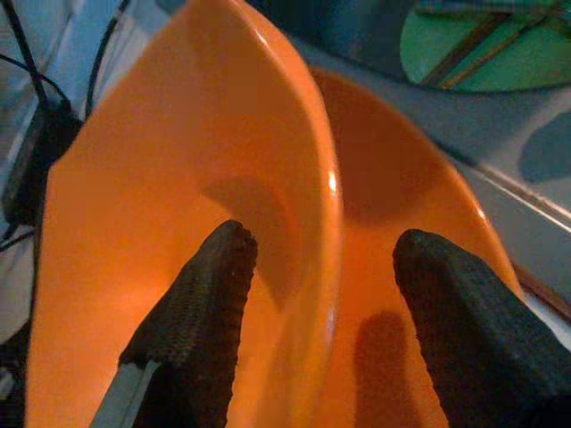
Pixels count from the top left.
Query: Which is nearer to us in this shot, the spot at pixel (334, 254) or the spot at pixel (464, 138)?
Result: The spot at pixel (334, 254)
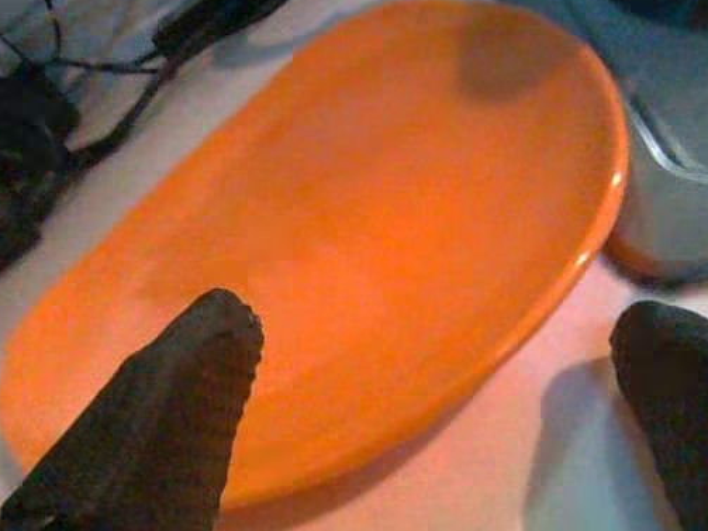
Query: Which is nearer to us in this shot, the spot at pixel (138, 445) or the spot at pixel (161, 290)?
Result: The spot at pixel (138, 445)
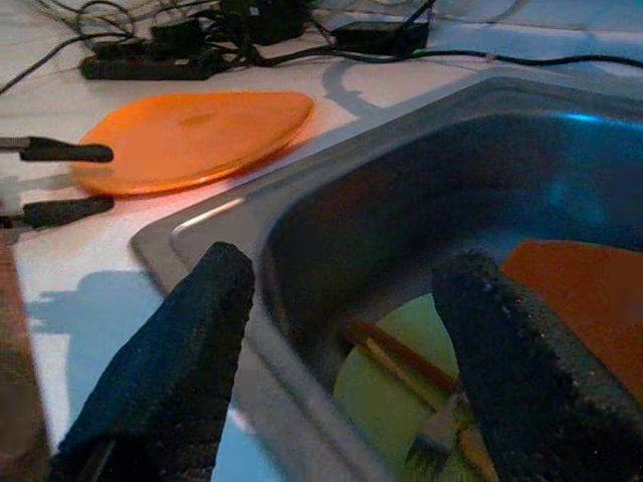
Query: Which is nearer to us in this shot, the spot at pixel (540, 335) or the spot at pixel (617, 89)?
Result: The spot at pixel (540, 335)
